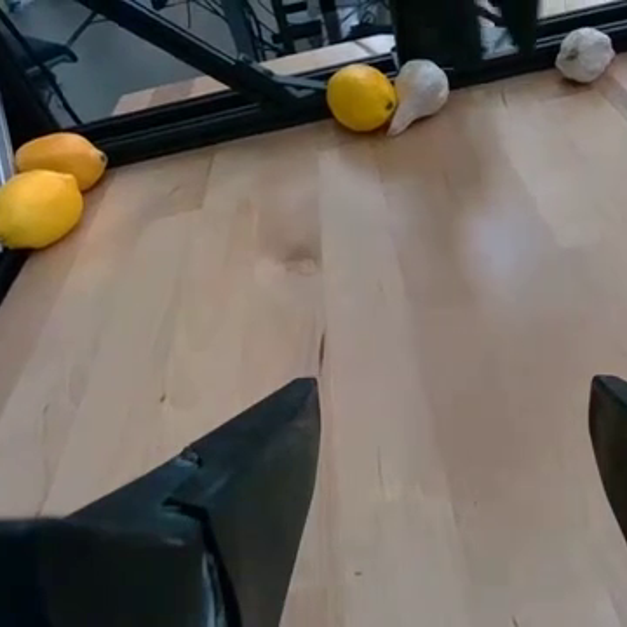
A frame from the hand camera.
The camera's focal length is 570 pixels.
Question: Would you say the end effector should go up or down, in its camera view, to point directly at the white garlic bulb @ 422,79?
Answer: Up.

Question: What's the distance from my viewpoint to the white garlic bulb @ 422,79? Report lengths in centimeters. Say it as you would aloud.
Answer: Forty-six centimetres.

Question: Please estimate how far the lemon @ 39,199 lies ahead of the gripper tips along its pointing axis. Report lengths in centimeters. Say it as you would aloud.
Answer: Thirty-two centimetres.

